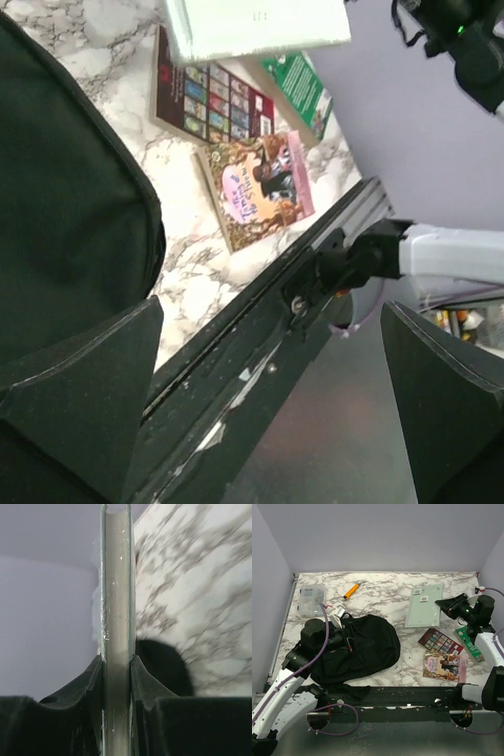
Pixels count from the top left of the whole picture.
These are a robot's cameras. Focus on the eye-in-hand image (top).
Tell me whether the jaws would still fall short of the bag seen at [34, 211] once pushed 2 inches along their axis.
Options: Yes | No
Yes
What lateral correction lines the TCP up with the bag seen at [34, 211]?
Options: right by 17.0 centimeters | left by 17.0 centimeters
left by 17.0 centimeters
